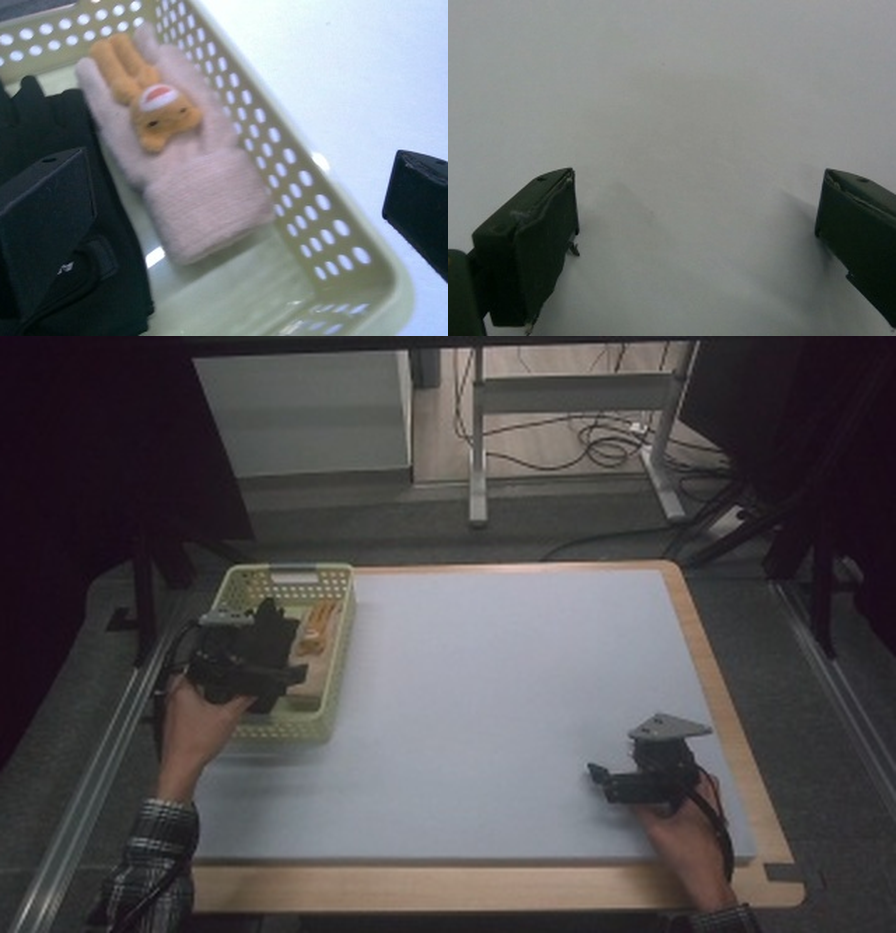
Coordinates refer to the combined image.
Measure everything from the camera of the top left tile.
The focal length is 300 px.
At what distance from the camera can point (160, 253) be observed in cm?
19.8

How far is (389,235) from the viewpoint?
225mm

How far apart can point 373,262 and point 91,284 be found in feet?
0.47

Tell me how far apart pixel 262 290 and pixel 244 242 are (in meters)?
0.03

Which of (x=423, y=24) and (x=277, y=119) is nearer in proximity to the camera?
(x=277, y=119)

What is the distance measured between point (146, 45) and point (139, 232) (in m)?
0.14

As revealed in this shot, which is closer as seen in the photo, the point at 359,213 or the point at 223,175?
the point at 359,213

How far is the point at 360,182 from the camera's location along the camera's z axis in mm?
243

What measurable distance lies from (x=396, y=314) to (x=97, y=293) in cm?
18.5

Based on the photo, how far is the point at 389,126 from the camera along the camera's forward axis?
27.4 centimetres

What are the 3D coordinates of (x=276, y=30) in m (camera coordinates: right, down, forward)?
(0.055, -0.145, 0.320)

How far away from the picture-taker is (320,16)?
339 mm

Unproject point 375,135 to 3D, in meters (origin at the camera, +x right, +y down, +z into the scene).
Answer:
(0.133, -0.029, 0.267)

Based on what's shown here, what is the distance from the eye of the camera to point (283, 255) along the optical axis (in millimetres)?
206

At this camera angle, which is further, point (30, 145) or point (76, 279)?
point (30, 145)

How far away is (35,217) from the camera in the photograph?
6.7cm

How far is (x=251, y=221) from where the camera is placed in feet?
0.59
